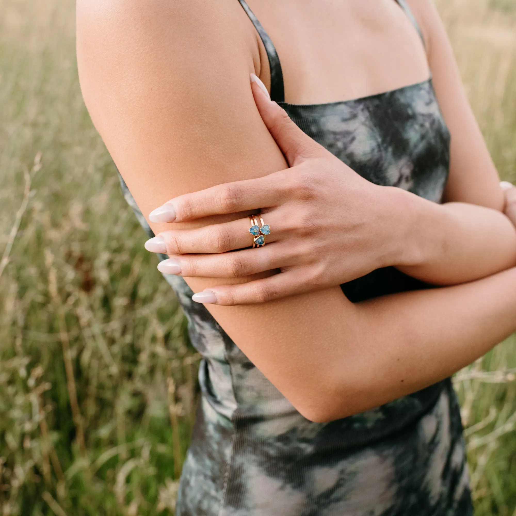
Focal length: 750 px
(1) Depth of the blue stone ring at column 258, row 230 from the viewer?
[A] 0.301 meters
[B] 0.102 meters
[C] 0.517 meters
[D] 0.175 meters
Solution: C
(2) Depth reading at the spot at column 328, row 428?
[A] 1.036 meters
[B] 0.632 meters
Solution: B
(3) From the camera, how far is the spot at column 352, row 230?
[A] 0.551 meters
[B] 0.927 meters
Solution: A
(4) What distance is there between the spot at column 352, row 230 and the blue stone ring at column 258, row 230?
[A] 0.077 meters
[B] 0.046 meters
[C] 0.027 meters
[D] 0.016 meters
Solution: A
(5) Is it more than 0.34 meters from the camera to the spot at column 95, row 57?
[A] Yes
[B] No
Solution: A
(6) depth from camera for the spot at column 334, row 340
[A] 1.209 meters
[B] 0.554 meters
[C] 0.254 meters
Solution: B
(7) How far off is the spot at column 95, row 57 from the spot at column 334, row 340?
[A] 0.262 meters
[B] 2.368 meters
[C] 1.137 meters
[D] 0.546 meters
Solution: A
